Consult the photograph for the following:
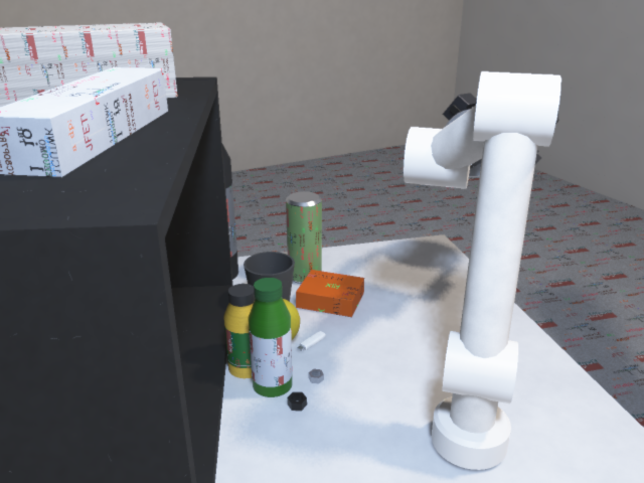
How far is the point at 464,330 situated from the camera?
532 mm

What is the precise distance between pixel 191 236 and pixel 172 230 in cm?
2.7

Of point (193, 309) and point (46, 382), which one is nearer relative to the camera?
point (46, 382)

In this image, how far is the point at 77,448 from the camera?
1.246 ft

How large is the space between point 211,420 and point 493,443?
281 mm

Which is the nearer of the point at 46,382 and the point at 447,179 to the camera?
the point at 46,382

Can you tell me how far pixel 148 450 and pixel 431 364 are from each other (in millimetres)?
407

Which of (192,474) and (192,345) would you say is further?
(192,345)

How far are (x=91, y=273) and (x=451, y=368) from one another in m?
0.335

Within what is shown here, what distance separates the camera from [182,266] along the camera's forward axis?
0.828 m

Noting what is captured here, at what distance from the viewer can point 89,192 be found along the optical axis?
0.363 meters

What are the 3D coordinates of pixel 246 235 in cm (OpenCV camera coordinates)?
(-38.7, -2.8, 294.6)

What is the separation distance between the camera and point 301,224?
0.839 m

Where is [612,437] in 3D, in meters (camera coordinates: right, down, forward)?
(0.301, 0.203, 0.598)

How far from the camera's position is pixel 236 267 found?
904 mm

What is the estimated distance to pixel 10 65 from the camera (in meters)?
0.555

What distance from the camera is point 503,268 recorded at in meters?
0.501
